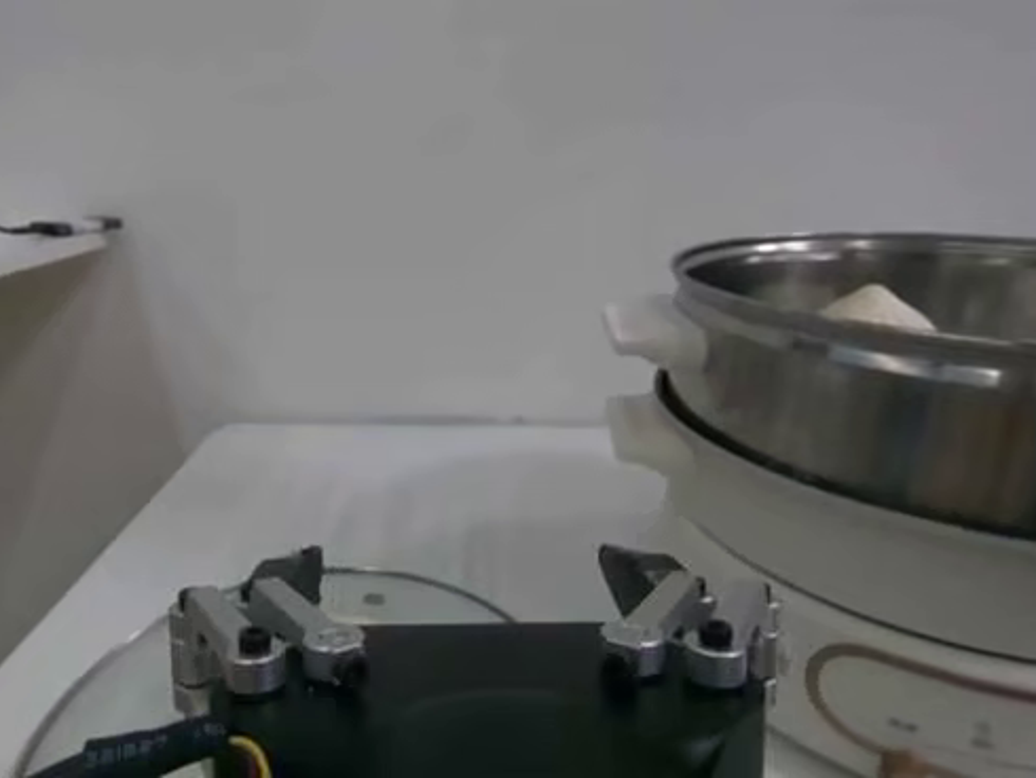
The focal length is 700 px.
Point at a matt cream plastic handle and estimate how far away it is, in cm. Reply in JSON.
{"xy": [654, 332], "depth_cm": 35.1}
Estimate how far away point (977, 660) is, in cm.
27.1
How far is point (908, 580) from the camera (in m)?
0.275
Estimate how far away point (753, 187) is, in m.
0.637
